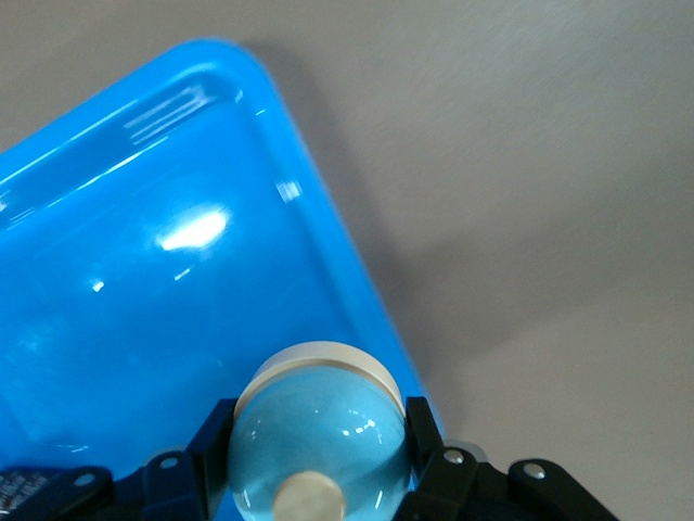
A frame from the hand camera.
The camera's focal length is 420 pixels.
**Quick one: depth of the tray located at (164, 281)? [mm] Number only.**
253

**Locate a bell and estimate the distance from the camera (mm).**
(319, 429), 117 mm

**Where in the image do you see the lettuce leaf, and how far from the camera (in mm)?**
lettuce leaf not found

